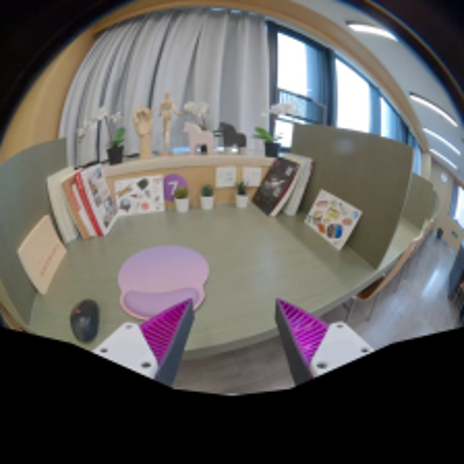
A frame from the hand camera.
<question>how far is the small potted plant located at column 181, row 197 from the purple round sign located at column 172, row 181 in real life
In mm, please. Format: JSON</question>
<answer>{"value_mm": 80}</answer>
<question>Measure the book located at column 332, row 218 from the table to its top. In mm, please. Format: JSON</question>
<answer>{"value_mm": 124}</answer>
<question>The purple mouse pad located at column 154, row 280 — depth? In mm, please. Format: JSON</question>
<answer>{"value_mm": 380}</answer>
